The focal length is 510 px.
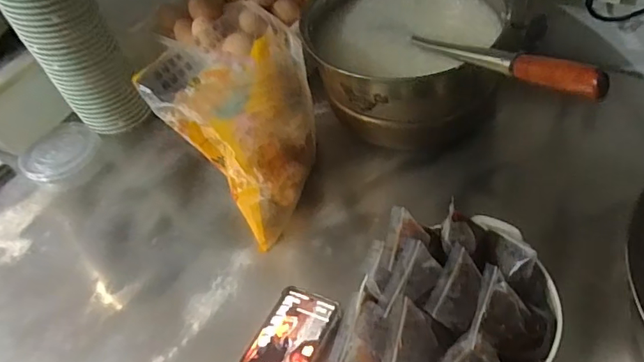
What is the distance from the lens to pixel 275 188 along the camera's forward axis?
0.665m

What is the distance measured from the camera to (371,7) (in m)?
0.778

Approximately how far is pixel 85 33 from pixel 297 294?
49.4 cm

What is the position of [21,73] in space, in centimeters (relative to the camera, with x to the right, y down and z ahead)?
(-43.6, -15.7, 86.7)

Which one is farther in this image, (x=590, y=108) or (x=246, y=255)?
(x=590, y=108)

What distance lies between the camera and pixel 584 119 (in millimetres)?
865

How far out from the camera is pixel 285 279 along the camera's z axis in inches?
25.46

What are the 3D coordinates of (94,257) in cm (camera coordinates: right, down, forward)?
(-30.5, 10.9, 76.6)

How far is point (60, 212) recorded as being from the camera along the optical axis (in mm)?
828

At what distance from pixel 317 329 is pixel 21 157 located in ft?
1.840

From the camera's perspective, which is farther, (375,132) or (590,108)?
(590,108)

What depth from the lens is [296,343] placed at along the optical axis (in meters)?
0.572

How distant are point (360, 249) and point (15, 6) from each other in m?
0.540

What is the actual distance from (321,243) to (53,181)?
0.443 metres

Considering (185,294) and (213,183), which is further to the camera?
(213,183)

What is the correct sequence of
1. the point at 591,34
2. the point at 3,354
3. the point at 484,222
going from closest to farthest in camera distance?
the point at 484,222, the point at 3,354, the point at 591,34

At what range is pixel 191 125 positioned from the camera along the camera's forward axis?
633 mm

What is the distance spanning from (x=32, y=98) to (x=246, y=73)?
390mm

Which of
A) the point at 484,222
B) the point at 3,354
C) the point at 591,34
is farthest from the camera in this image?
the point at 591,34

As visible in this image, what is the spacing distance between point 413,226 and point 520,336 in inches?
6.81

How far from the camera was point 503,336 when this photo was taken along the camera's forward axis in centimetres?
47.7

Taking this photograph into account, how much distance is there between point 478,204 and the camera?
2.240 ft

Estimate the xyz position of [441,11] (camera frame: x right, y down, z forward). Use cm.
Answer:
(18.1, -25.0, 74.3)
